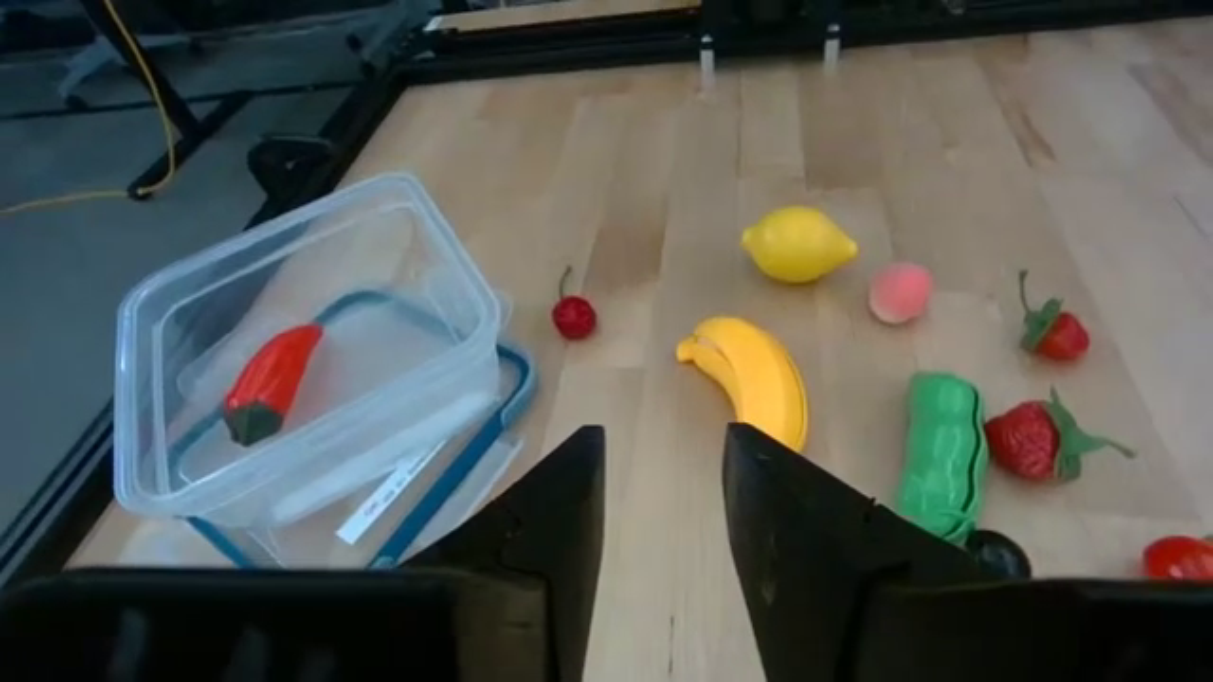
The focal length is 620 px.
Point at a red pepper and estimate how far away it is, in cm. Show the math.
Pixel: (262, 391)
Edges: (245, 368), (295, 391)
Apparent size = √((295 − 245)² + (391 − 368)²) = 55 px
Actual size ≈ 2.8 cm
Distance = focal length × actual size / apparent size = 620 × 2.8 / 55 = 31.6 cm
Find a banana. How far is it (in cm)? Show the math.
Pixel: (730, 349)
Edges: (700, 323), (808, 431)
Apparent size = √((808 − 700)² + (431 − 323)²) = 153 px
Actual size ≈ 7.8 cm
Distance = focal length × actual size / apparent size = 620 × 7.8 / 153 = 31.6 cm
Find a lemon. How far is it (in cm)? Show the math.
Pixel: (793, 243)
Edges: (762, 268), (831, 222)
Apparent size = √((831 − 762)² + (268 − 222)²) = 83 px
Actual size ≈ 4.5 cm
Distance = focal length × actual size / apparent size = 620 × 4.5 / 83 = 33.6 cm
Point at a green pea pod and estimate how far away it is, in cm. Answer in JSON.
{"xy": [944, 438], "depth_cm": 25.7}
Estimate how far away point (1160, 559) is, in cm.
22.3
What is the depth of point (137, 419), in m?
0.264
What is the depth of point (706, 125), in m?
0.490
